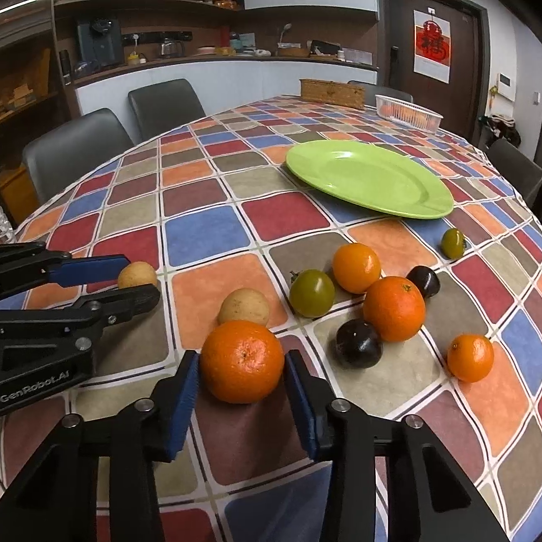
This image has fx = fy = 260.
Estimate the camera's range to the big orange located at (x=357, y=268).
approx. 14.7 centimetres
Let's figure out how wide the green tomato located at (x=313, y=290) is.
approx. 2.6 centimetres
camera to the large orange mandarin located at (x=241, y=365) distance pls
approx. 10.4 centimetres
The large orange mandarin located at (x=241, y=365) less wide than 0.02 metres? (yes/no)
no
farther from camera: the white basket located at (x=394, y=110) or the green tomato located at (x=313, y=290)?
the white basket
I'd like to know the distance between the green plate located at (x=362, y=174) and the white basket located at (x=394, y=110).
approx. 65.6 centimetres
